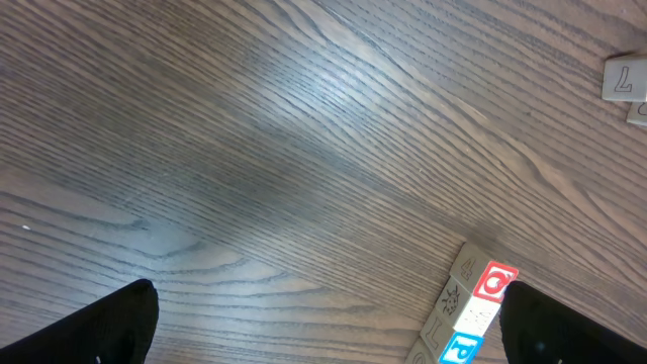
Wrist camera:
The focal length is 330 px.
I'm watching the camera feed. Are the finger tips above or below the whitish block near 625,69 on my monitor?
The finger tips appear below the whitish block near 625,69 in the photo.

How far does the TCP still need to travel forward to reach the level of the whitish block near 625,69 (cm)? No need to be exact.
17 cm ahead.

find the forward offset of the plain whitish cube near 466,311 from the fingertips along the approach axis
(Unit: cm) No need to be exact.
10 cm from the fingertips.

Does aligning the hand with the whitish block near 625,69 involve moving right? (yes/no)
Yes.

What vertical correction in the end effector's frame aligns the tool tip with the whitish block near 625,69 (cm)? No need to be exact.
The gripper should go 4 cm up.

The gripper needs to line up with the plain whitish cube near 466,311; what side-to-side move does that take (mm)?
Probably 106 mm right.

